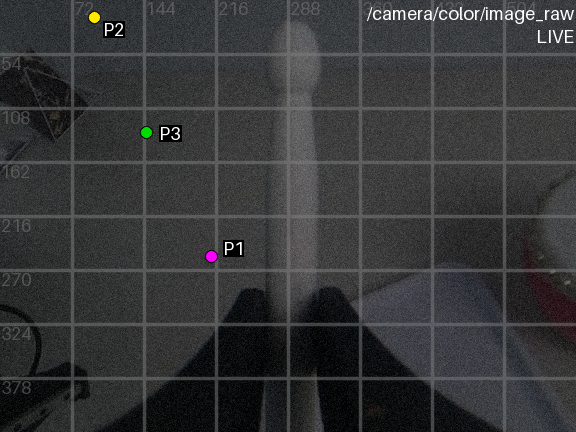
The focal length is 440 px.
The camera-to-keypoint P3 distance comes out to 978 mm.
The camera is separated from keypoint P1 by 623 mm.
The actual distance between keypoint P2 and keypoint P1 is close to 827 mm.
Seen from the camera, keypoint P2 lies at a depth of 1127 mm.
